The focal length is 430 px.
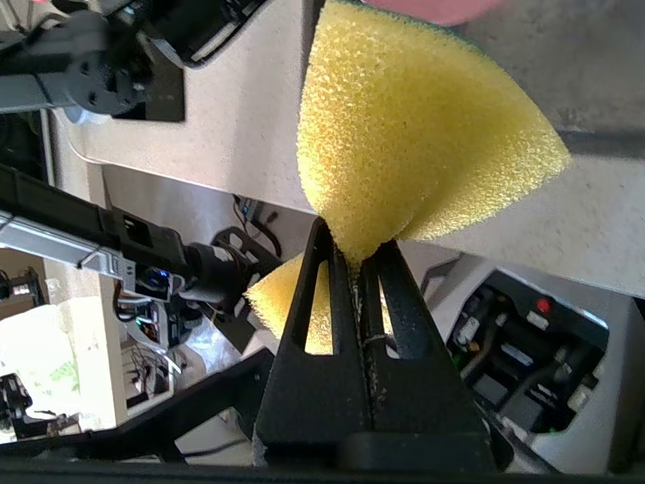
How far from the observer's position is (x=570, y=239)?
0.364m

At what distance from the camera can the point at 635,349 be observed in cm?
88.7

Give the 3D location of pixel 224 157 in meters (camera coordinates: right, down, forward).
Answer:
(-0.155, -0.134, 0.674)

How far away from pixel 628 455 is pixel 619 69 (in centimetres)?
97.6

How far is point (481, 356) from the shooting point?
3.423 feet

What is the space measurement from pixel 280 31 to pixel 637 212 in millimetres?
450

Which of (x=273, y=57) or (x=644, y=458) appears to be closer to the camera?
(x=273, y=57)

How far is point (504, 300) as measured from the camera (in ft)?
3.540

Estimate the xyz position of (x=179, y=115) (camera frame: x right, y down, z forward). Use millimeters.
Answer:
(-250, -221, 743)

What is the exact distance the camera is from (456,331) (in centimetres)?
116.1

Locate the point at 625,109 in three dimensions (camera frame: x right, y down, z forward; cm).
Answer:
(23.3, -10.2, 33.7)

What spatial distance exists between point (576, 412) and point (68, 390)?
62.87 inches

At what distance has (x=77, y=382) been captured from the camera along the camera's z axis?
152.6 cm

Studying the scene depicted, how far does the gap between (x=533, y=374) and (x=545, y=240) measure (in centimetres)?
76.1

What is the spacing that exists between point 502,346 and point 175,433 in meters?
0.946

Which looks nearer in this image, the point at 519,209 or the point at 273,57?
the point at 519,209

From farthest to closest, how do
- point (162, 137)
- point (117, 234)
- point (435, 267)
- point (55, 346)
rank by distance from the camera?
1. point (55, 346)
2. point (435, 267)
3. point (162, 137)
4. point (117, 234)

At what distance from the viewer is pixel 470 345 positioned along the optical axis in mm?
1147

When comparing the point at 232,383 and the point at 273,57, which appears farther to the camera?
the point at 273,57

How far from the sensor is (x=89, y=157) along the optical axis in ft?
3.525

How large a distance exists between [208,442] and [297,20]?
48.4cm

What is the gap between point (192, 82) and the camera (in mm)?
703

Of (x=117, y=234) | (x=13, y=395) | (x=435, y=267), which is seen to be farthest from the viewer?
(x=13, y=395)
